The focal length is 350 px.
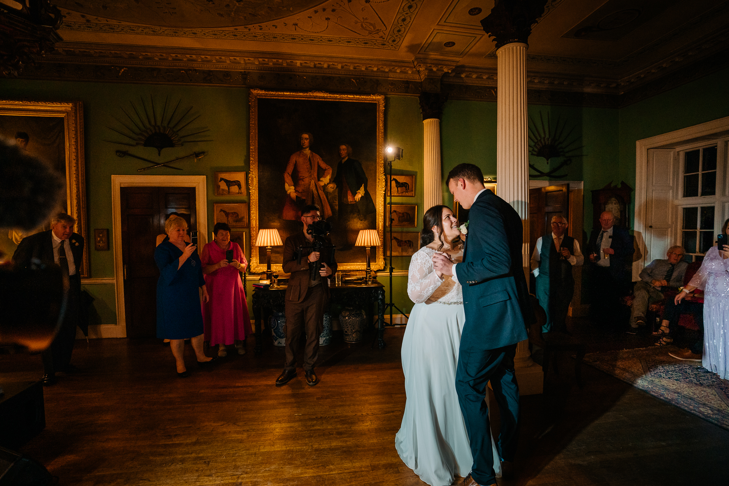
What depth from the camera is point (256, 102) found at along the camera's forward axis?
213 inches

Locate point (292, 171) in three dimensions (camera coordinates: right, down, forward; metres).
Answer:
(-1.15, -1.14, 5.53)

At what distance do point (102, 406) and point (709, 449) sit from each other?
4846mm

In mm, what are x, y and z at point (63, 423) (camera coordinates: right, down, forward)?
(-2462, 1477, 2824)

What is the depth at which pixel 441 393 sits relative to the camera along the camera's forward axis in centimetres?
208

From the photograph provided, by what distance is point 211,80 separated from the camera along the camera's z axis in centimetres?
537

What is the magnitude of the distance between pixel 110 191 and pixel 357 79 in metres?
4.22

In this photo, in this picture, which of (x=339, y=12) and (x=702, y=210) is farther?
(x=702, y=210)

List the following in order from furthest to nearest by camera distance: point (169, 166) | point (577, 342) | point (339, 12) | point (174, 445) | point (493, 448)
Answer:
point (169, 166), point (339, 12), point (577, 342), point (174, 445), point (493, 448)

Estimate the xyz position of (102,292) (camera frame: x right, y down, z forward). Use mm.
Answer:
(-3997, 761, 5262)

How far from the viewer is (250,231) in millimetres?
5477

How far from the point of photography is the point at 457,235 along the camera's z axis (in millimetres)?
2221

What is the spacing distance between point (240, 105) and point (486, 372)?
5.28 metres

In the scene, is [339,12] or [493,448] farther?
[339,12]

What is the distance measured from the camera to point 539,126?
6.21 m

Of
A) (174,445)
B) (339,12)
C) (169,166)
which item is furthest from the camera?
(169,166)

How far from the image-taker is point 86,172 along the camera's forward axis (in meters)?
5.15

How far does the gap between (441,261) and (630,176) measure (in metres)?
6.30

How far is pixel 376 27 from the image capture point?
4.74 metres

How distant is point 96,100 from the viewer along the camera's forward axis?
5.16 m

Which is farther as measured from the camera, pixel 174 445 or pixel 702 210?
pixel 702 210

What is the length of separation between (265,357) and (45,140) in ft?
14.9

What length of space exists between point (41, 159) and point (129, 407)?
4.01m
